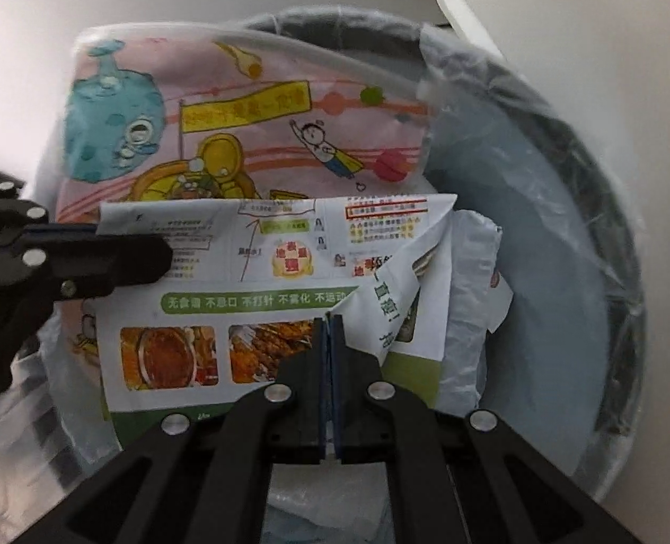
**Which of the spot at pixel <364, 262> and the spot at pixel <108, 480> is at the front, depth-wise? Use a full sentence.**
In this photo, of the spot at pixel <364, 262> and the spot at pixel <108, 480>, the one closer to the camera is the spot at pixel <108, 480>.

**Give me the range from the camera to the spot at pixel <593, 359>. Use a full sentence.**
The spot at pixel <593, 359> appears at a camera distance of 0.097 m.

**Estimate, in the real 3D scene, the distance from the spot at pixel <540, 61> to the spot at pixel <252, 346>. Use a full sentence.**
The Euclidean distance from the spot at pixel <540, 61> to the spot at pixel <252, 346> measures 0.196 m.

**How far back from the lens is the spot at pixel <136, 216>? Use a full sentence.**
The distance between the lens and the spot at pixel <136, 216> is 0.093 m.

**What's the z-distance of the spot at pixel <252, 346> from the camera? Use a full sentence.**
In this image, the depth of the spot at pixel <252, 346> is roughly 0.109 m.

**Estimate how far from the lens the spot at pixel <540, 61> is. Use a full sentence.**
The camera depth at the spot at pixel <540, 61> is 0.118 m.

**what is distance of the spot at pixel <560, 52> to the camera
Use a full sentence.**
The camera sees the spot at pixel <560, 52> at a depth of 0.099 m.

